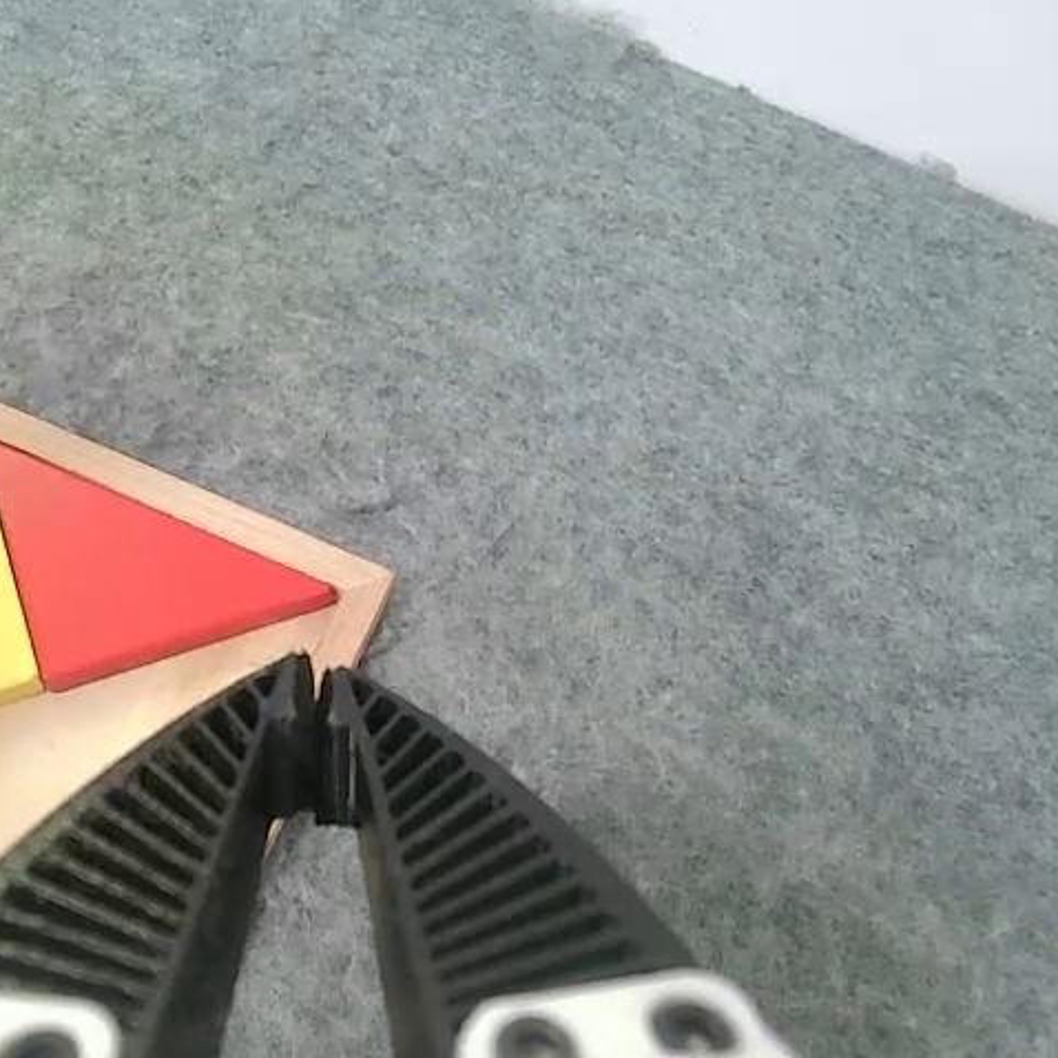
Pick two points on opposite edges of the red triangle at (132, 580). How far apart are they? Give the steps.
Actual size ≈ 4.3 cm
Edge pixels: (89, 681), (161, 514)
Apparent size = √((161 - 89)² + (681 - 514)²) = 182 px
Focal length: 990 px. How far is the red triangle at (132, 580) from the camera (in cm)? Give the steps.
Depth = focal length · actual size / apparent size = 990 · 4.3 / 182 = 23.4 cm
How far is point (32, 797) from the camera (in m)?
0.214
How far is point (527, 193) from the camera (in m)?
0.326
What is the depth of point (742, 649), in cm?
25.4
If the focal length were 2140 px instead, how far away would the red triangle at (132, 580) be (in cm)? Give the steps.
Depth = focal length · actual size / apparent size = 2140 · 4.3 / 182 = 50.6 cm
